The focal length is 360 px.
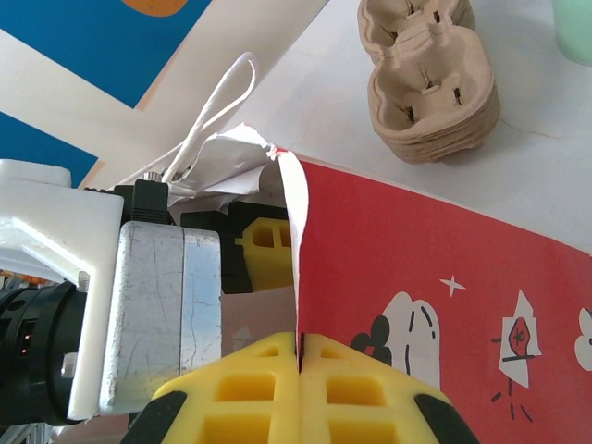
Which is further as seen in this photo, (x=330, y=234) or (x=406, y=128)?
(x=406, y=128)

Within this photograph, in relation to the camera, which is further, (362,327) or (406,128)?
(406,128)

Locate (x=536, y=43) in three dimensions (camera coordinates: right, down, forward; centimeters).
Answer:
(24.8, -18.3, 36.7)

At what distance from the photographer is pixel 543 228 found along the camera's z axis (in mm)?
306

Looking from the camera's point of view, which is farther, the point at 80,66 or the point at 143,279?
the point at 80,66

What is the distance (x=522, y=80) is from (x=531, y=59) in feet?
0.08

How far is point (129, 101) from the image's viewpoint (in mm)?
672

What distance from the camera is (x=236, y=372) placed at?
0.234 feet

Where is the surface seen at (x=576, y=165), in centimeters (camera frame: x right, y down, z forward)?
(24.1, -4.9, 30.7)

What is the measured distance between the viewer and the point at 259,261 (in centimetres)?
16.1

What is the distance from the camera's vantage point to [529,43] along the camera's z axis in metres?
0.37

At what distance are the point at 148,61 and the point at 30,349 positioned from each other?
0.63 m

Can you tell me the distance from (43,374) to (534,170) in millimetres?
380

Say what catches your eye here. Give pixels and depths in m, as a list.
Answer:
- bag (444, 278): 0.148 m

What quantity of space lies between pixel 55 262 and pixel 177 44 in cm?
66.4

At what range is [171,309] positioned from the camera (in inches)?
3.27

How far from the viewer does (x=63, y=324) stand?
0.14m

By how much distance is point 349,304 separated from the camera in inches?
4.61
